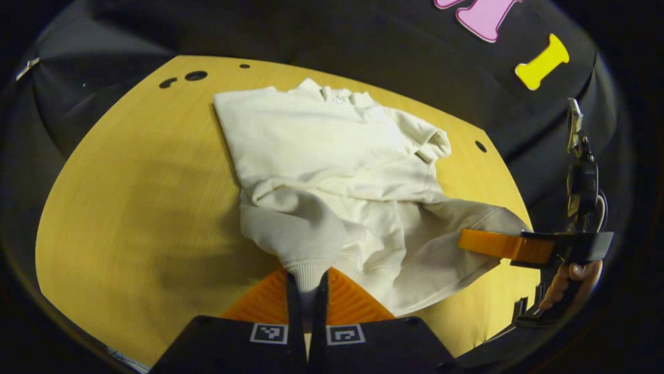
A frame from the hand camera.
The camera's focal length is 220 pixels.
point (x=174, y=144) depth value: 251 mm
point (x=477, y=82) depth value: 443 mm
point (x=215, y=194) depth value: 235 mm
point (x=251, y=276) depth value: 197 mm
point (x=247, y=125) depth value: 273 mm
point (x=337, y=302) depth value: 97 mm
